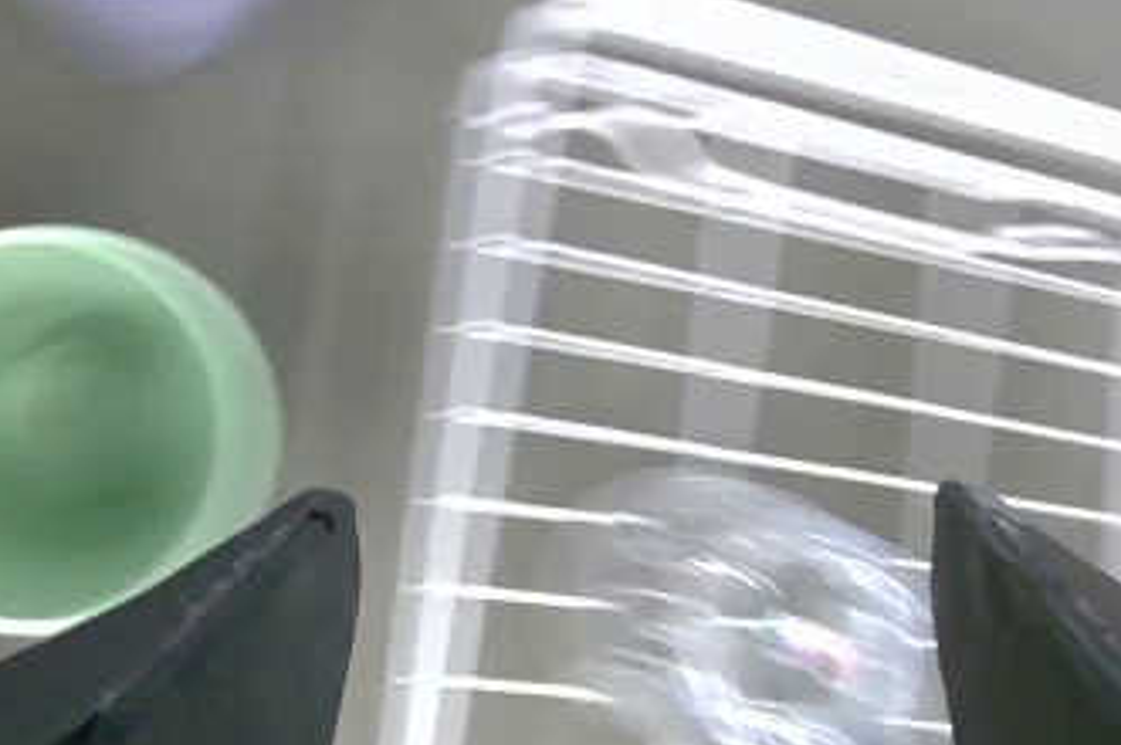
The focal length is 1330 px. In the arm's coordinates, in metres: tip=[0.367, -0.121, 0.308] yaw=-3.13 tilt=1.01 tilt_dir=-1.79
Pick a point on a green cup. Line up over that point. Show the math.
Green cup: at (38, 414)
Going straight down, the gripper lands at: (343, 495)
Offset right in the picture ≈ -0.092 m
Offset up in the picture ≈ 0.024 m
Picture right, in the arm's axes = (cos(yaw), sin(yaw)) = (cos(-3.13), sin(-3.13)) = (-1.000, -0.012)
Picture up, in the arm's axes = (-sin(yaw), cos(yaw)) = (0.012, -1.000)
Move = offset right × picture right + offset up × picture up = -0.092 × (-1.000, -0.012) + 0.024 × (0.012, -1.000) = (0.092, -0.023) m
Goal = tip + move = (0.367, -0.121) + (0.092, -0.023) = (0.459, -0.144) m
Distance to move = √(0.092² + (-0.023)²) = 0.095 m
Lined up already (within 0.02 m)? 0.095 ≥ 0.02, so no
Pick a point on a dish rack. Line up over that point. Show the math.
Dish rack: at (821, 262)
Going straight down, the gripper lands at: (343, 495)
Offset right in the picture ≈ 0.171 m
Offset up in the picture ≈ 0.084 m
Picture right, in the arm's axes = (cos(yaw), sin(yaw)) = (cos(-3.13), sin(-3.13)) = (-1.000, -0.012)
Picture up, in the arm's axes = (-sin(yaw), cos(yaw)) = (0.012, -1.000)
Move = offset right × picture right + offset up × picture up = 0.171 × (-1.000, -0.012) + 0.084 × (0.012, -1.000) = (-0.170, -0.086) m
Goal = tip + move = (0.367, -0.121) + (-0.170, -0.086) = (0.197, -0.207) m
Distance to move = √((-0.170)² + (-0.086)²) = 0.191 m
Lined up already (within 0.02 m)? 0.191 ≥ 0.02, so no
